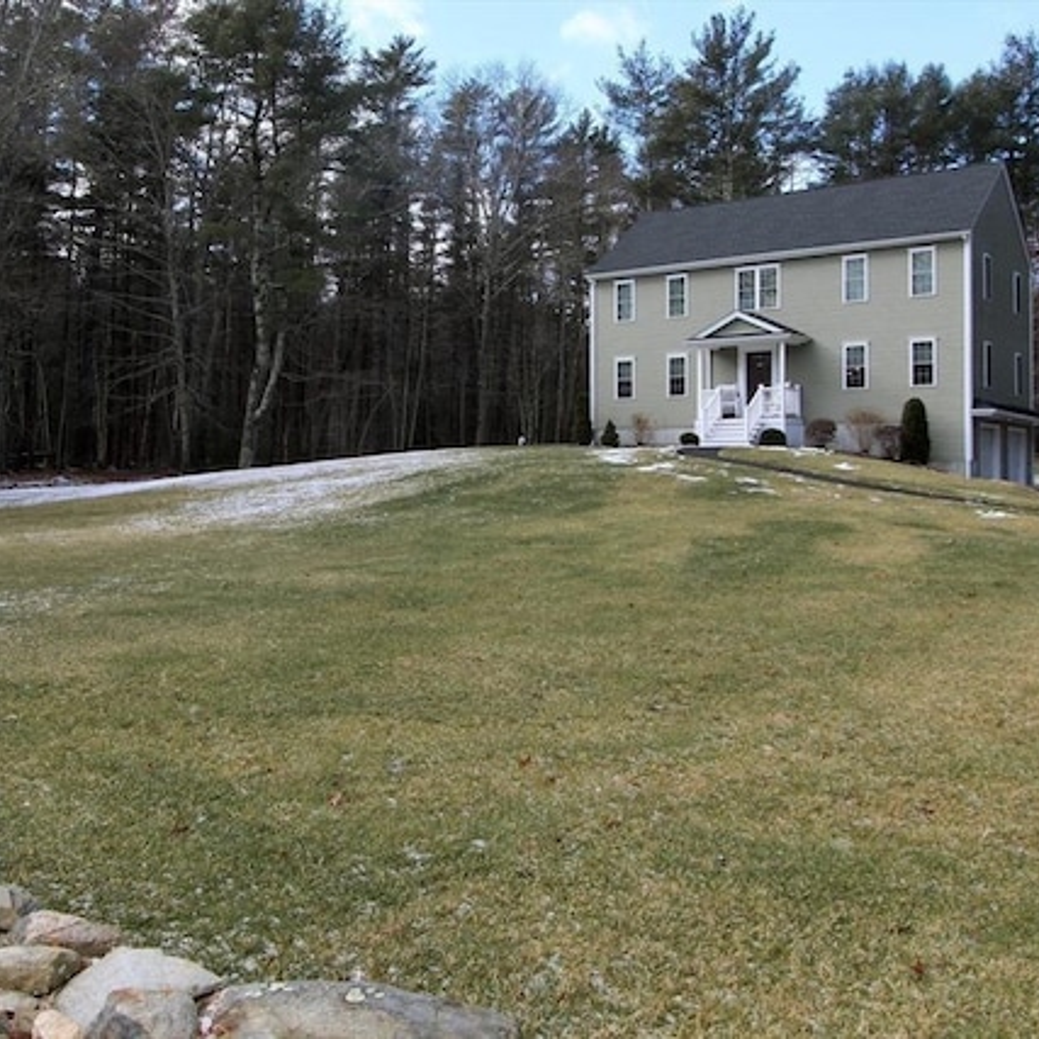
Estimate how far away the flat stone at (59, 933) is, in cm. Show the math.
Edge pixels: (17, 923), (120, 943)
Actual size: about 29.3 cm
Apparent size = sqrt((120 - 17)^2 + (943 - 923)^2) = 105 px
Focal length: about 1030 px
Distance from the camera = focal length * actual size / apparent size = 1030 * 29.3 / 105 = 287.4 cm
